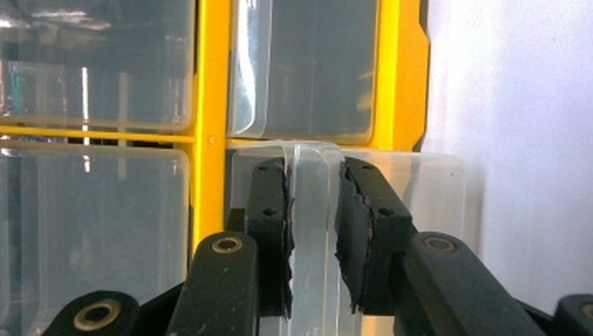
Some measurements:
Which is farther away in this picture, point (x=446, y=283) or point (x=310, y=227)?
point (x=310, y=227)
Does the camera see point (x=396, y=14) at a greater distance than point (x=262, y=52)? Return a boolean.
true
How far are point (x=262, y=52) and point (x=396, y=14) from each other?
around 0.077 meters
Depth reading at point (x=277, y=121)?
around 0.165 meters
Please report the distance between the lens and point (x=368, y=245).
around 0.077 meters
